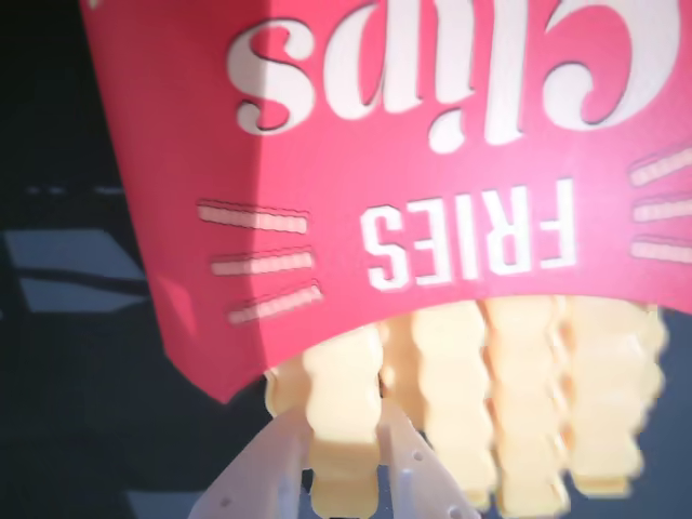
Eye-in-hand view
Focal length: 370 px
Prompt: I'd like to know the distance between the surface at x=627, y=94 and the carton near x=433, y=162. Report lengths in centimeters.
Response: 2.0 cm

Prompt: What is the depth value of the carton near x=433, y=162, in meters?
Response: 0.040 m

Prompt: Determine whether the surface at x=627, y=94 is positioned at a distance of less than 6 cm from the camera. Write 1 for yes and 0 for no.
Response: 1

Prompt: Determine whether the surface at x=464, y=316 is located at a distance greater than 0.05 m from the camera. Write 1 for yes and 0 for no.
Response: 1

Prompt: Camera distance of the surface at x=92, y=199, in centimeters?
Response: 8.5 cm

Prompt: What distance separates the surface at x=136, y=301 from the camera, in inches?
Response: 3.6 in

